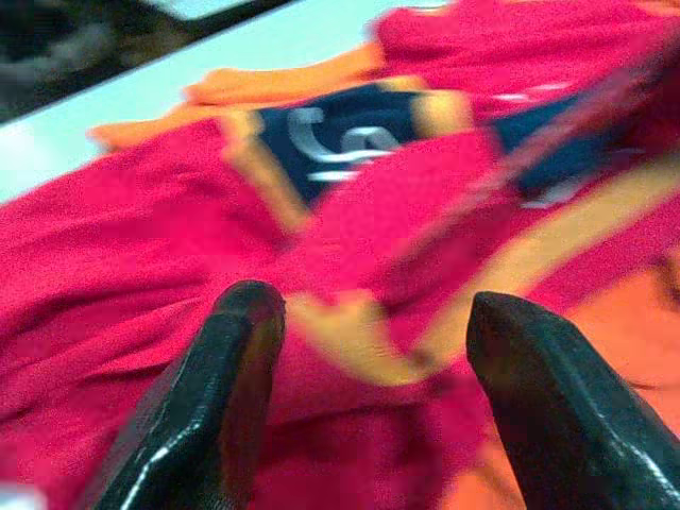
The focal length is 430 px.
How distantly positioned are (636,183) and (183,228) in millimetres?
241

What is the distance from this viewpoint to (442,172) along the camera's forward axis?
6.54 inches

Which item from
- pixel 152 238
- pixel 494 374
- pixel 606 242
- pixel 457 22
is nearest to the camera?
pixel 494 374

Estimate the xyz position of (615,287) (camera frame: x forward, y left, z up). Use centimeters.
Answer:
(18.6, -11.9, -1.4)

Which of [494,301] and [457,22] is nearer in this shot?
[494,301]

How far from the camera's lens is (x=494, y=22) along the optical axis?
31.0cm

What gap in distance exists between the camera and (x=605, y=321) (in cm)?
17.9

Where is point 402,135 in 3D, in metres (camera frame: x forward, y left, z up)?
(0.251, -0.035, 0.070)

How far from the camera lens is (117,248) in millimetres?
243

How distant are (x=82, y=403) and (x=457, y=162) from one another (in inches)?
7.53

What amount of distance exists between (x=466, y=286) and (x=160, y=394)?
0.135 meters

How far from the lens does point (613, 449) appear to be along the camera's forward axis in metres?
0.056

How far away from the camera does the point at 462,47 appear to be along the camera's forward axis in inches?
11.55

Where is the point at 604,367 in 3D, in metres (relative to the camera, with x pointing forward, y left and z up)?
(0.065, -0.040, -0.017)

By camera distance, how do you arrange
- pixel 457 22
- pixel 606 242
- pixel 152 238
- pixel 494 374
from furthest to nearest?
pixel 457 22 → pixel 152 238 → pixel 606 242 → pixel 494 374

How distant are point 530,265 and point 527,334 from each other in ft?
0.398

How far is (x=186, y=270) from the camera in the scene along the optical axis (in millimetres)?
233

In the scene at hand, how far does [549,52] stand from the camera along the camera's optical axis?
26.4 centimetres

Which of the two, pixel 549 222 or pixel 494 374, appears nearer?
pixel 494 374

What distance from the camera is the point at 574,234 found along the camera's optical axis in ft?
0.621

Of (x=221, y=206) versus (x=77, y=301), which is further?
(x=221, y=206)

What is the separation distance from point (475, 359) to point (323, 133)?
19.4 cm

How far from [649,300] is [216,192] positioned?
0.235 meters
